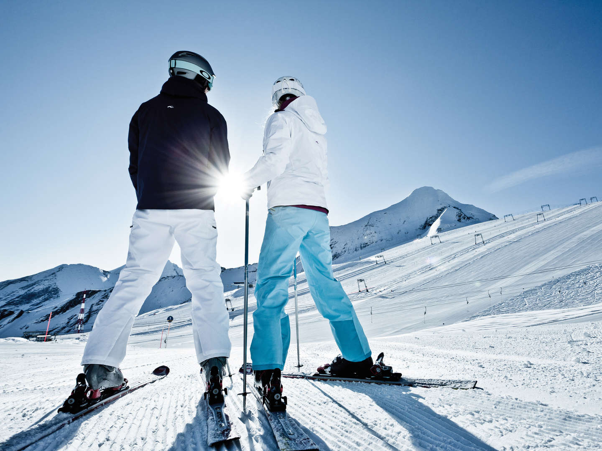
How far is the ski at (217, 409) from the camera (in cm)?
128.1
